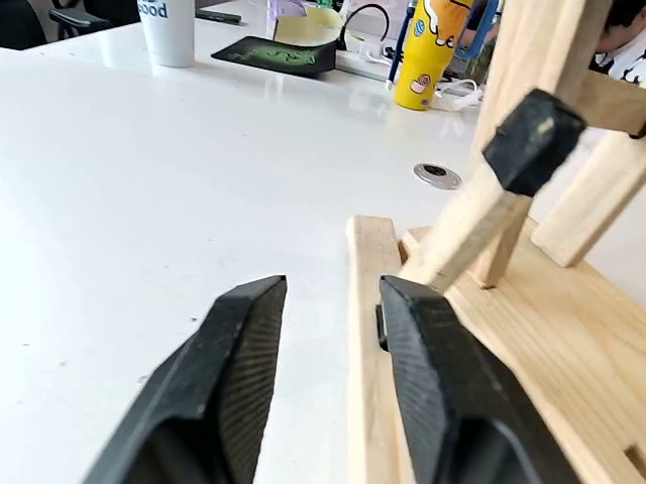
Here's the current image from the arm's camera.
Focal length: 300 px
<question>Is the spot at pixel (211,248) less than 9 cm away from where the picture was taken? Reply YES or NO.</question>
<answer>NO.</answer>
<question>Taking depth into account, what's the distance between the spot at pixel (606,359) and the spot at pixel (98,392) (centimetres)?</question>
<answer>Approx. 26.0 cm.</answer>
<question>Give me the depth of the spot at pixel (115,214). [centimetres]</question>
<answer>Approx. 21.9 cm.</answer>
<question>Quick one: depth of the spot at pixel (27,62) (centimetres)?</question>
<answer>Approx. 39.8 cm.</answer>
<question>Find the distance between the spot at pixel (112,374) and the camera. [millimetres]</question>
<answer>Approx. 141 mm.</answer>
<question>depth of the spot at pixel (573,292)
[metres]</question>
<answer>Approx. 0.210 m.</answer>
